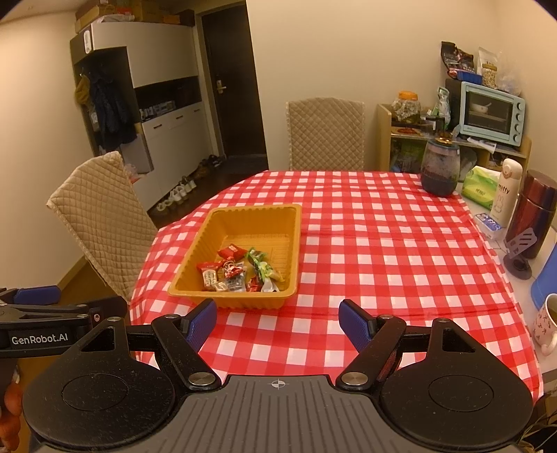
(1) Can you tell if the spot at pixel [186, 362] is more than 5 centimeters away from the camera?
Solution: Yes.
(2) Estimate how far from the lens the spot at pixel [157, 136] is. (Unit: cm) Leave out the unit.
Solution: 228.3
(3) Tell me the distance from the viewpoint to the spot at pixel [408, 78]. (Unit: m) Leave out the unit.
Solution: 1.199
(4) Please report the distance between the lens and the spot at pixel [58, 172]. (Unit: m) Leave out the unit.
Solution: 1.535
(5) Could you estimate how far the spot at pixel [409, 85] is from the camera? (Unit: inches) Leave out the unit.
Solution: 48.0
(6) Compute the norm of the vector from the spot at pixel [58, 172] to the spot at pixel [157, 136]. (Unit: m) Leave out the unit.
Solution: 1.077
